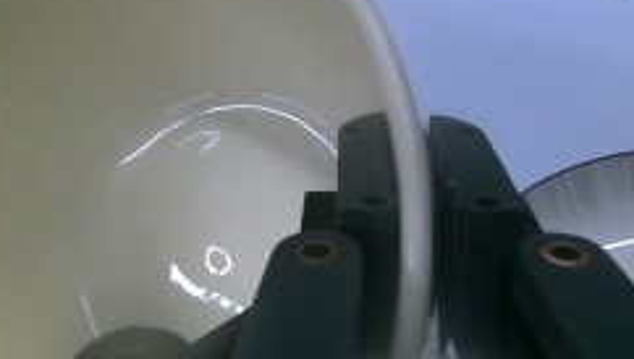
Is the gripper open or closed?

Nearly closed, around a rim

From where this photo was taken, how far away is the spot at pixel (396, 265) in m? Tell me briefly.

The spot at pixel (396, 265) sits about 0.071 metres away.

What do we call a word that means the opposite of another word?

A word with the opposite meaning is called an antonym.

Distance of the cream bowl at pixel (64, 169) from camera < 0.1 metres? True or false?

False

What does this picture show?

A dark gripper's two fingers are on either side of the rim of a shiny cream bowl, with part of another round, greyish object at the right edge against a pale blue surface.

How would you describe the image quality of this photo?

Slightly soft and grainy

